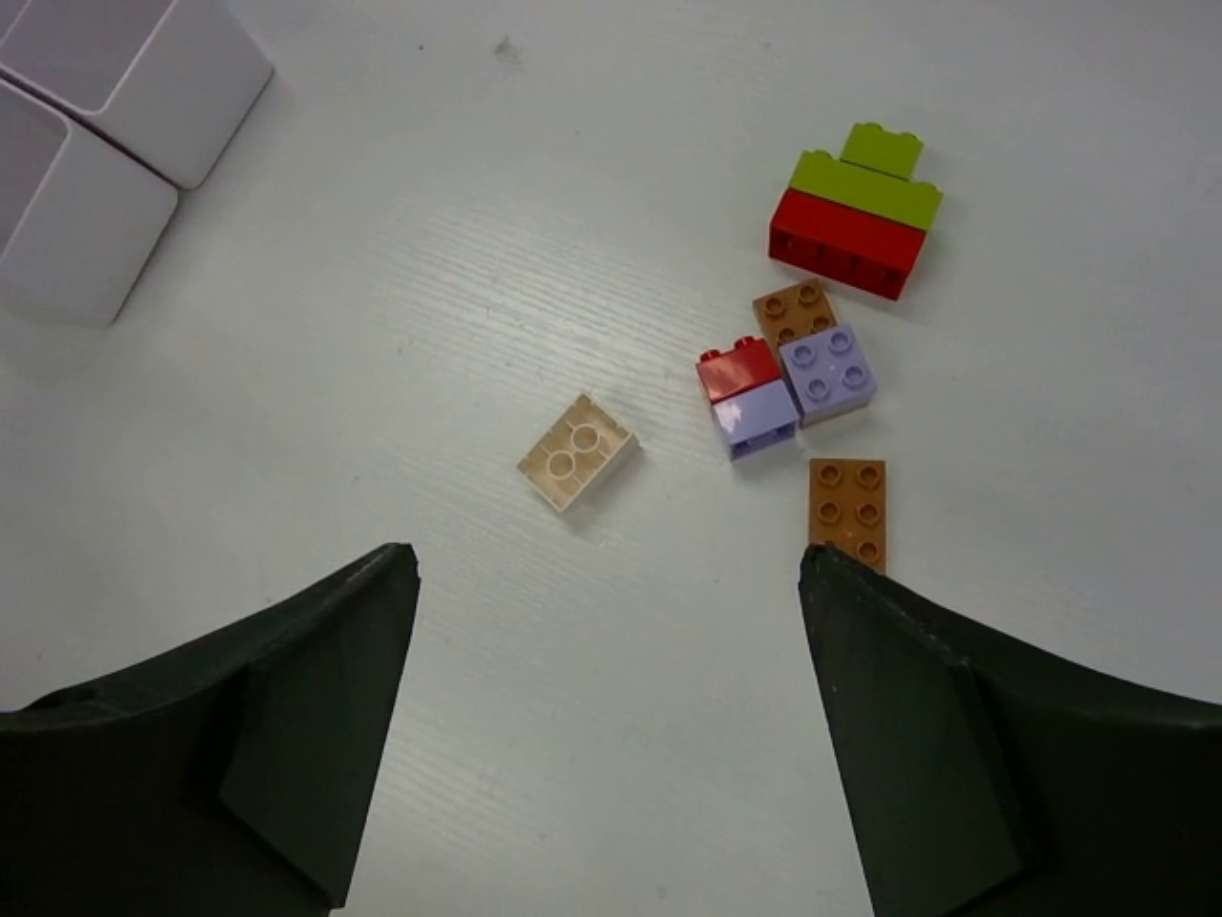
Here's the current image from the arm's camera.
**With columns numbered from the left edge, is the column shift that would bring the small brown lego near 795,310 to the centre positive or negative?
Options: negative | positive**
negative

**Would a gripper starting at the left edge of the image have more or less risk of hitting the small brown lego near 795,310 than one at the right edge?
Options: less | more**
less

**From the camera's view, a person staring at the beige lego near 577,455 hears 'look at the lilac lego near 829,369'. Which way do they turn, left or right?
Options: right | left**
right

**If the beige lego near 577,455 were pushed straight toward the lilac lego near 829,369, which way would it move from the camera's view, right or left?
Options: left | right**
right

